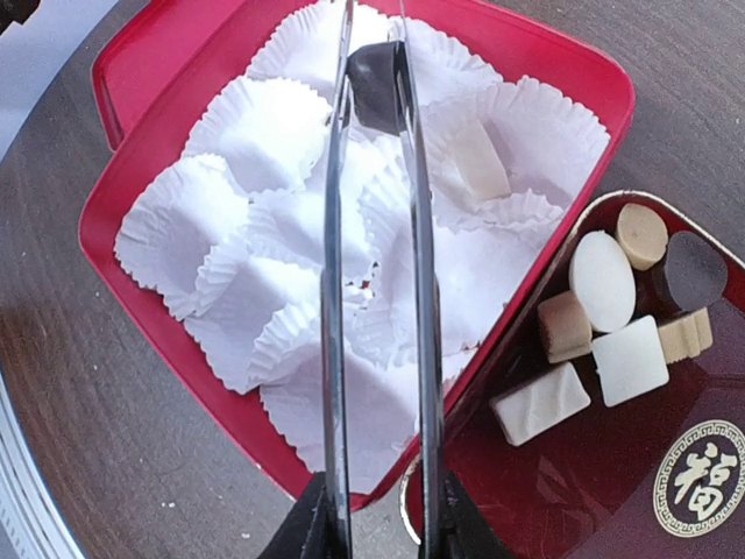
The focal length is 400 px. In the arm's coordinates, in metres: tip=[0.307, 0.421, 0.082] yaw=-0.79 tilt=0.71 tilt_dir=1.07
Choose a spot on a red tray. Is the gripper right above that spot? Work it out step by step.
Red tray: at (179, 51)
Going straight down, the gripper lands at: (392, 479)
Offset right in the image ≈ -0.171 m
Offset up in the image ≈ 0.265 m
Image right, in the arm's axes = (cos(yaw), sin(yaw)) = (cos(-0.79), sin(-0.79)) = (0.704, -0.710)
Image up, in the arm's axes = (-sin(yaw), cos(yaw)) = (0.710, 0.704)
Move = offset right * image right + offset up * image up = -0.171 * (0.704, -0.710) + 0.265 * (0.710, 0.704) = (0.068, 0.308) m
New position = tip + move = (0.307, 0.421) + (0.068, 0.308) = (0.375, 0.729) m
Distance to move = sqrt(0.068^2 + 0.308^2) = 0.315 m
Lined up (within 0.02 m)? 0.315 >= 0.02, so no
